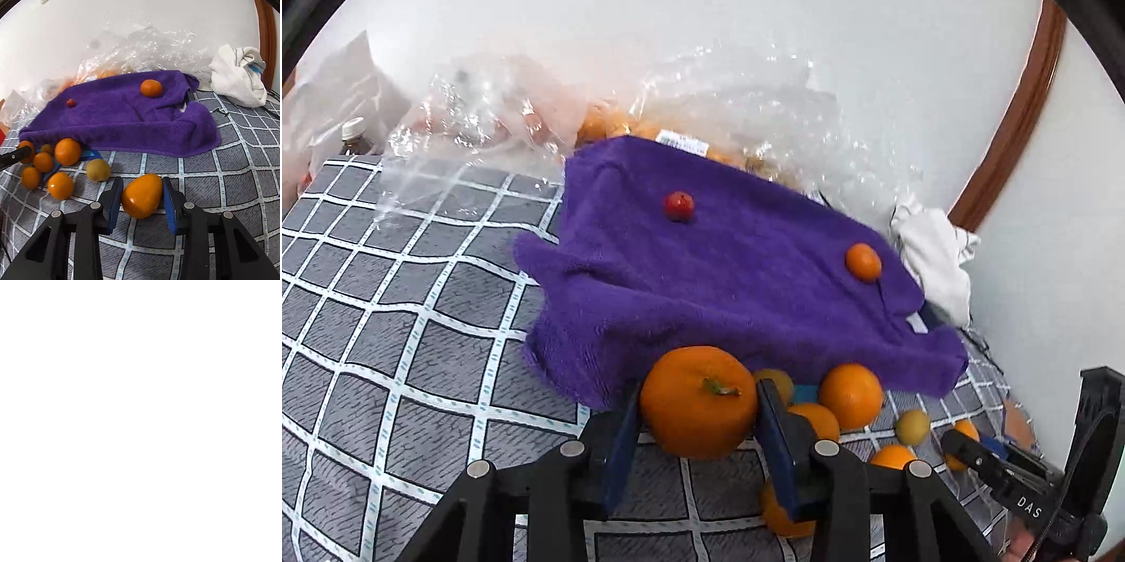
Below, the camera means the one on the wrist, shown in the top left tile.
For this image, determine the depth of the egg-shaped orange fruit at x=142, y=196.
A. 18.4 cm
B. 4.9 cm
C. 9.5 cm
C
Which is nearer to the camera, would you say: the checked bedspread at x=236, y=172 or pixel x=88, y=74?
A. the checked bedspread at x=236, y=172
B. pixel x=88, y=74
A
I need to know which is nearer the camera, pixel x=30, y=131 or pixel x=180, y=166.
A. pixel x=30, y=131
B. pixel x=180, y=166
B
